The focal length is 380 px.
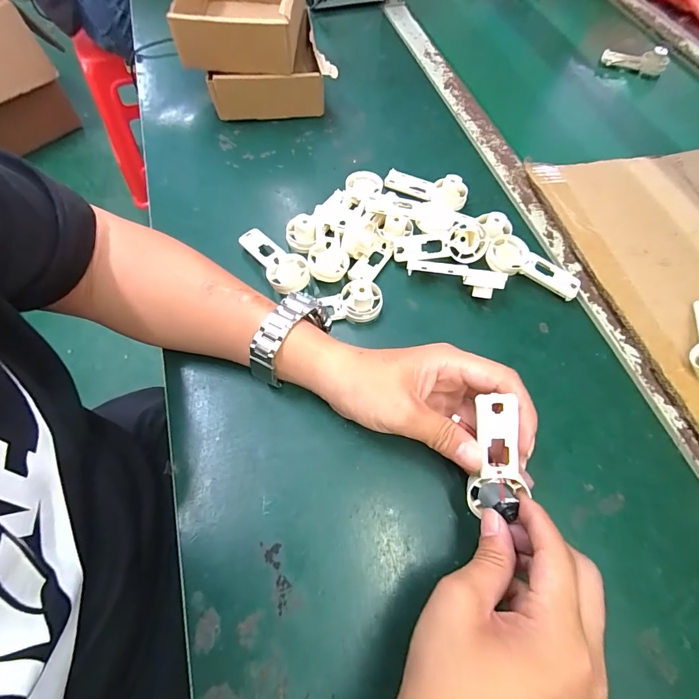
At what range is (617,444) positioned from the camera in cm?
31.7

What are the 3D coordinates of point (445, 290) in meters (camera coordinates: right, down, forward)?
(0.097, -0.060, 0.387)

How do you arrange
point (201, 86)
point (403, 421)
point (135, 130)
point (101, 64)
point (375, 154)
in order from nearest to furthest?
point (403, 421)
point (375, 154)
point (201, 86)
point (101, 64)
point (135, 130)

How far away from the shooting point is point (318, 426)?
0.32 metres

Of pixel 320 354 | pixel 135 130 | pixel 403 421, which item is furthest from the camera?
pixel 135 130

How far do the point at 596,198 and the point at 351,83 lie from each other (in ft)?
1.20

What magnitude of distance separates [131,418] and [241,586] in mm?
309

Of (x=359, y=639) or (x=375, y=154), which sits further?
(x=375, y=154)

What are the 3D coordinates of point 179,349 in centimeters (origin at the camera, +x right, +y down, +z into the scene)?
(-14.8, 0.0, 33.4)

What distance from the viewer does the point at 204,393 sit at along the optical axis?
0.33 meters

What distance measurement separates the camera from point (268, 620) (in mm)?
261

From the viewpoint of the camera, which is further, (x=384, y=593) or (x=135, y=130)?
(x=135, y=130)

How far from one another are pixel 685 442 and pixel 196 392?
41.1 centimetres

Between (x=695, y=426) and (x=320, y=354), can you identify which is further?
(x=695, y=426)

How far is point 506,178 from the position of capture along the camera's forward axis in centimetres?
46.3

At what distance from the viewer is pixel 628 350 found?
0.36m

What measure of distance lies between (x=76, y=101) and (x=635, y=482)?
6.868 ft

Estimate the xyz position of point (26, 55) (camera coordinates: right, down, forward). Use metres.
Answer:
(-1.133, -1.031, 1.349)

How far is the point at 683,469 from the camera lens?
0.31m

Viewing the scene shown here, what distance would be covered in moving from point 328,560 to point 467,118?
0.55 metres

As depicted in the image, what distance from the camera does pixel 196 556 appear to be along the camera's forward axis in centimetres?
28.0

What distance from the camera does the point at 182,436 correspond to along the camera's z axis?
0.32m

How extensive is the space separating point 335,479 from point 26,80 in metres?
1.94
